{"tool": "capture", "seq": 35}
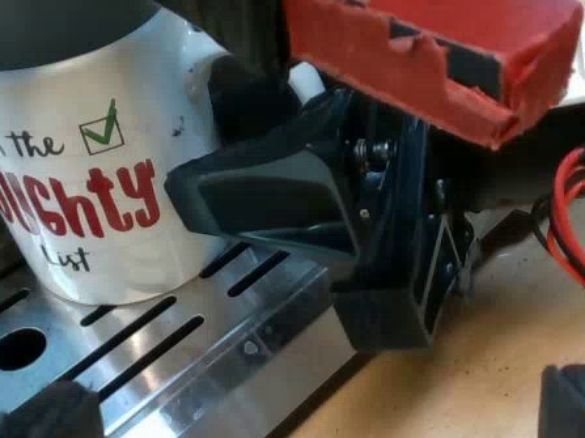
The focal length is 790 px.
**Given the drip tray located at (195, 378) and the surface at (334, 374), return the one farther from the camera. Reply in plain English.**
As for the drip tray located at (195, 378) and the surface at (334, 374), the farther away is the surface at (334, 374).

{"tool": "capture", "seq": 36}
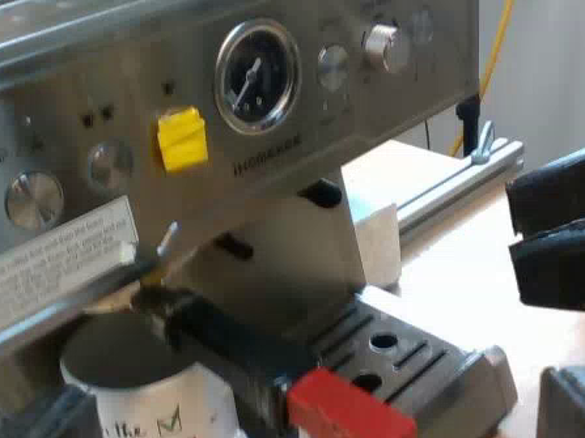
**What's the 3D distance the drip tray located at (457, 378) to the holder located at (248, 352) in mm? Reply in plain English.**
The segment joining the drip tray located at (457, 378) and the holder located at (248, 352) has a length of 221 mm.

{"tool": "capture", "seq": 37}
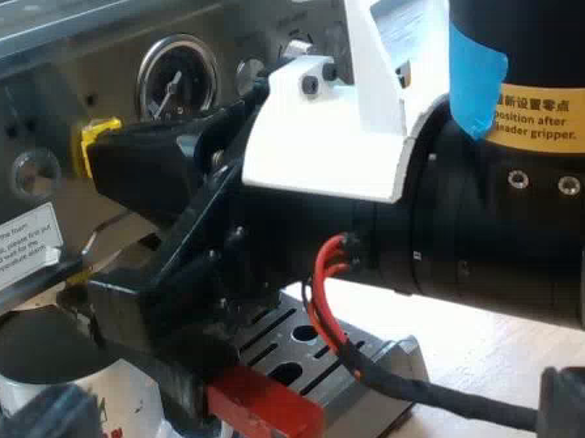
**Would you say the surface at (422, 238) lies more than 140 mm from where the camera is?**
yes

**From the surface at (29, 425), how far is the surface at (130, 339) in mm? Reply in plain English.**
A straight line from the surface at (29, 425) to the surface at (130, 339) would be 118 mm long.

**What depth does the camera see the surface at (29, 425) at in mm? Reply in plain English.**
The z-distance from the camera to the surface at (29, 425) is 99 mm.

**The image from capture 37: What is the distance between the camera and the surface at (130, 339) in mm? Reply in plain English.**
Relative to the camera, the surface at (130, 339) sits at a depth of 216 mm.

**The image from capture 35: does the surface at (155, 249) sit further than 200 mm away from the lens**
yes

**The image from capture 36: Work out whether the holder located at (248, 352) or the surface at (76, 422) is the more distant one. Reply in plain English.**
As for the holder located at (248, 352) and the surface at (76, 422), the farther away is the holder located at (248, 352).

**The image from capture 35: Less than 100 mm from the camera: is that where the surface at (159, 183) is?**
no

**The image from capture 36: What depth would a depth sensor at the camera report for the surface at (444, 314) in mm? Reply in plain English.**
The z-distance from the camera to the surface at (444, 314) is 638 mm.

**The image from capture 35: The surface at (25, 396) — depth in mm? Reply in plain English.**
The surface at (25, 396) has a depth from the camera of 253 mm.

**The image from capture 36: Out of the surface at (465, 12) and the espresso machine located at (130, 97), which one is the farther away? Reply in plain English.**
As for the surface at (465, 12) and the espresso machine located at (130, 97), the farther away is the surface at (465, 12).

